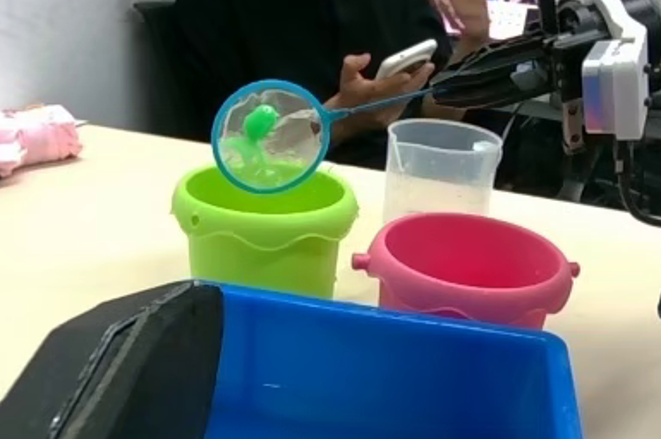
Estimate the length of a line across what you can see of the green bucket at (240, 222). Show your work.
Actual span ≈ 9.6 cm
Edges: (174, 213), (342, 238)
Span in pixels = √((342 − 174)² + (238 − 213)²) = 170 px
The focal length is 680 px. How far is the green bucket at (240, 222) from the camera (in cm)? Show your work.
Distance from the camera = focal length × actual span ÷ span in pixels = 680 × 9.6 ÷ 170 = 38.4 cm
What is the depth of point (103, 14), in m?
0.875
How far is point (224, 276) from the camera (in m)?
0.392
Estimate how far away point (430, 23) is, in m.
1.098
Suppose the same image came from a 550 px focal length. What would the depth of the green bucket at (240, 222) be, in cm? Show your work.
Distance from the camera = focal length × actual span ÷ span in pixels = 550 × 9.6 ÷ 170 = 31.1 cm
